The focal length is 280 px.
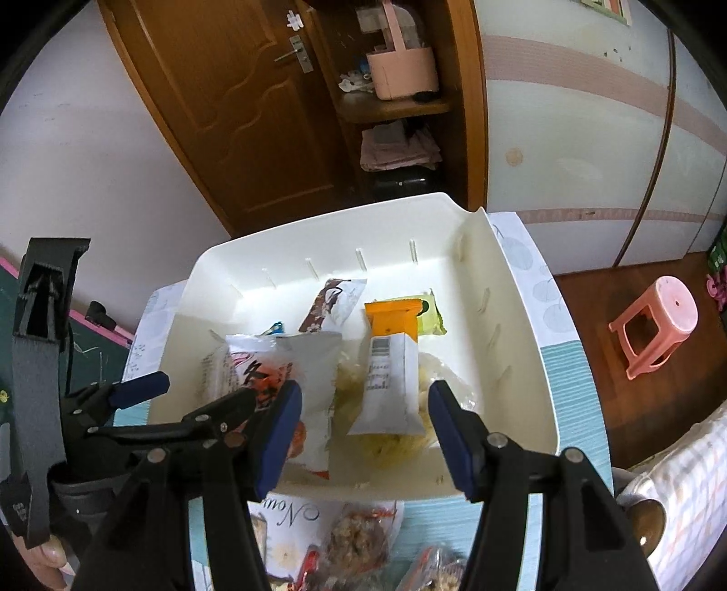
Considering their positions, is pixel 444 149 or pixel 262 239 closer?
pixel 262 239

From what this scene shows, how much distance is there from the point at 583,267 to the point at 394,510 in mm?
1231

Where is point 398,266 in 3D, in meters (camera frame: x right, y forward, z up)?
(0.039, 0.315, 0.053)

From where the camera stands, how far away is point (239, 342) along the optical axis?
0.204 metres

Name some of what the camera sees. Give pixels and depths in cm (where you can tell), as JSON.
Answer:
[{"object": "orange-topped white packet", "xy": [391, 364], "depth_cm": 20.3}, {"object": "pink stool", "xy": [654, 323]}, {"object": "white bin", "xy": [514, 318], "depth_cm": 17.7}]

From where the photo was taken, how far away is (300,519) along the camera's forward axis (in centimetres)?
19.4

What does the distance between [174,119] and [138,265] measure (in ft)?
2.489

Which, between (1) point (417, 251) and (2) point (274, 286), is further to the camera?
(2) point (274, 286)

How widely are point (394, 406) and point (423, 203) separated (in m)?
0.185

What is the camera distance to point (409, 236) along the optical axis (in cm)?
28.2

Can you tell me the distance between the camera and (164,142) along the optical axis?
0.937 meters

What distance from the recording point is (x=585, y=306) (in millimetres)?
869

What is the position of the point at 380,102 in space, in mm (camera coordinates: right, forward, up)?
(46, 611, 587)

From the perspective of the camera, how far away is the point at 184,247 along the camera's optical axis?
1160 mm

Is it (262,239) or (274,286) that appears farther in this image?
(274,286)

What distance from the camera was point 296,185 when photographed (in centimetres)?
132.3

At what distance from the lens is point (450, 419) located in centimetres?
8.6

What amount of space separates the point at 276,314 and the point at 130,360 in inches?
12.84
